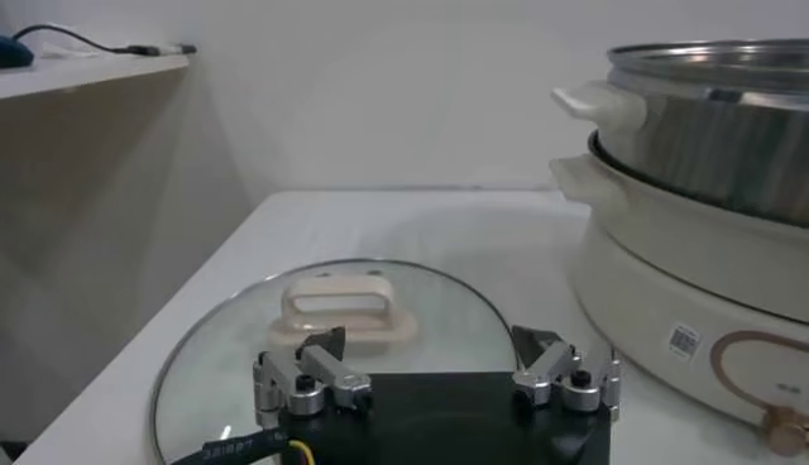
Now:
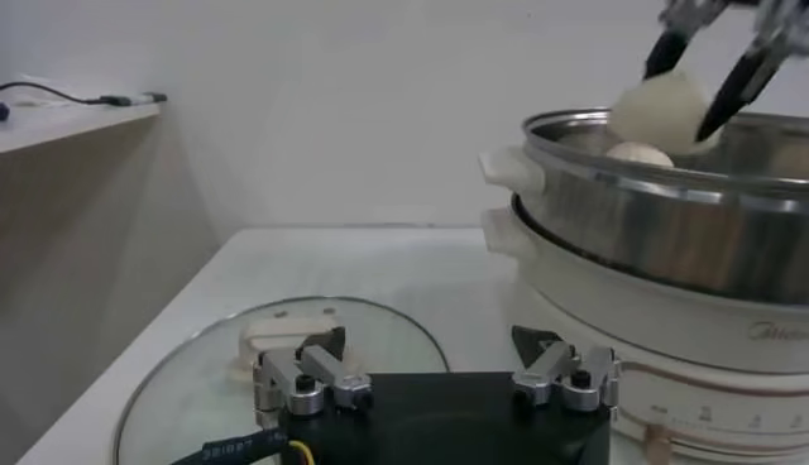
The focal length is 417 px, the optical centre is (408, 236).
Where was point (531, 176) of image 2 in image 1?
[628, 105]
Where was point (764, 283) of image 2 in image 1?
out of view
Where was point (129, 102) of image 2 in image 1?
[158, 53]
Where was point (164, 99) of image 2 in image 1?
[194, 50]
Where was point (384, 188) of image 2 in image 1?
[427, 146]
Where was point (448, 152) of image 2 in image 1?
[498, 104]
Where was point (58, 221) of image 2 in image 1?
[92, 183]
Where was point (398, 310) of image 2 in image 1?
[449, 273]
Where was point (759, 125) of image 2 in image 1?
out of view
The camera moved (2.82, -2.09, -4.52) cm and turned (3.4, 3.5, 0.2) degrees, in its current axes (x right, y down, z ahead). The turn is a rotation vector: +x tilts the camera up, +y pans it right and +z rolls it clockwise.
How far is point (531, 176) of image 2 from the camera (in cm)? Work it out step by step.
In image 1: (628, 105)
Lens distortion: small
Corrected for the turn = (628, 105) rotated by (-3.4, -3.5, -0.2) degrees = (593, 134)
Parallax in x = 593 − 531 = 62 px
Pixels from centre = 593 − 408 = 185 px
Depth = (focal length × move right − pixels from centre × move ahead) ÷ parallax = (417 × 2.82 − 185 × (-4.52)) ÷ 62 = (1175.94 − (-836.2)) ÷ 62 = 2012.14 ÷ 62 = 32.5 cm
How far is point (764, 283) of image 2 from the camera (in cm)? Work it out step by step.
In image 1: out of view, so can't triangulate
Depth by eye ≈ 23.6 cm
